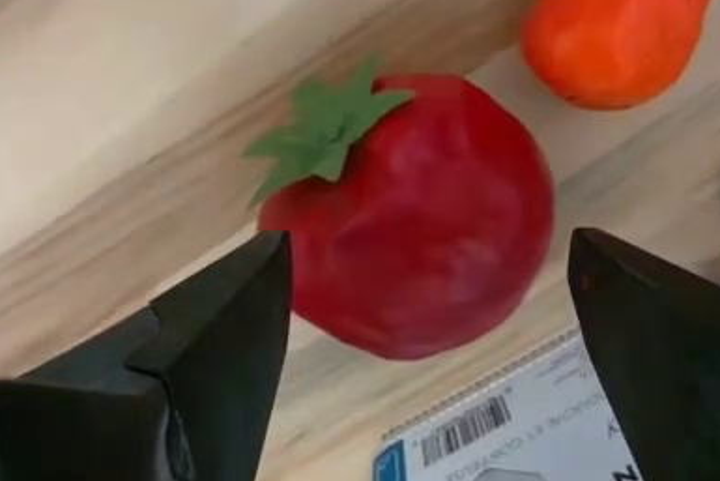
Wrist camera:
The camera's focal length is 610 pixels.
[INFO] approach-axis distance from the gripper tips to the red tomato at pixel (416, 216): 16 millimetres
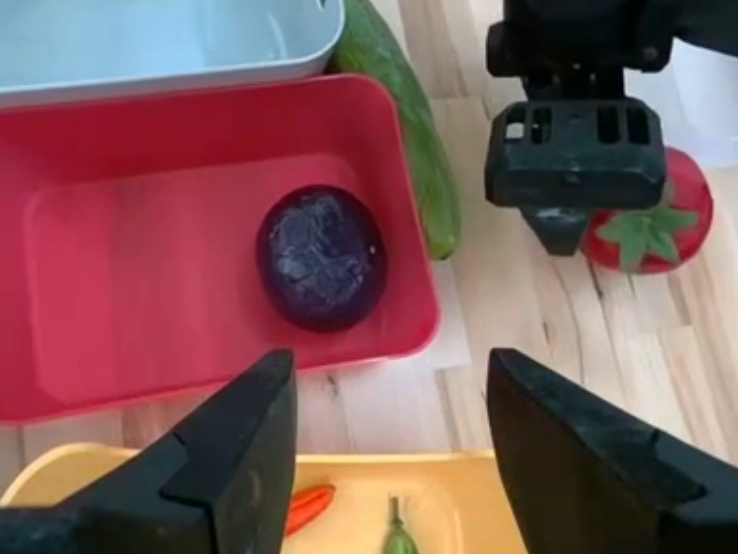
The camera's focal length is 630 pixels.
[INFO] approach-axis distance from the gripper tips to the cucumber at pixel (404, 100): 223 millimetres
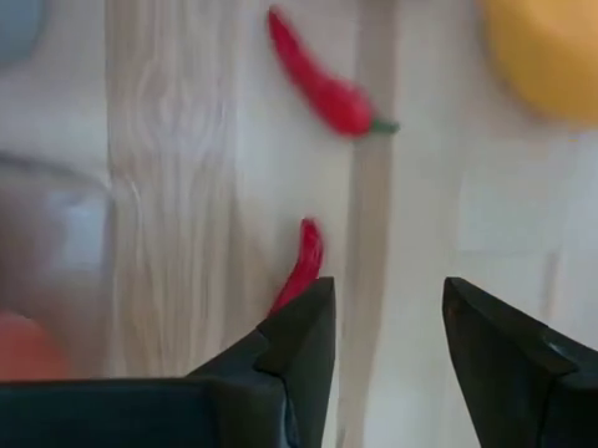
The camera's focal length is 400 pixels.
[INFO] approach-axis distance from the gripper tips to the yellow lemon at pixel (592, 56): 24 millimetres
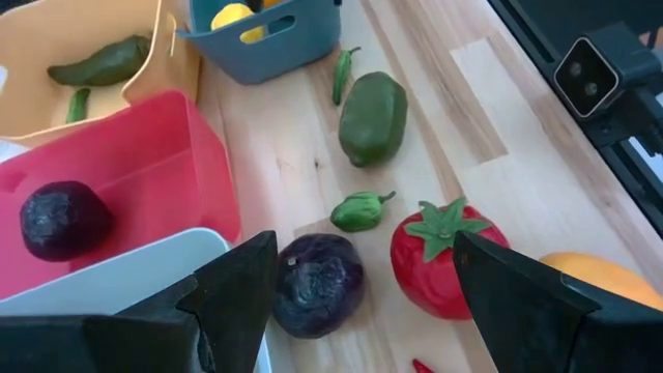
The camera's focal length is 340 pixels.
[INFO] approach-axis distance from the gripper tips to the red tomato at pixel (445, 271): 54 millimetres
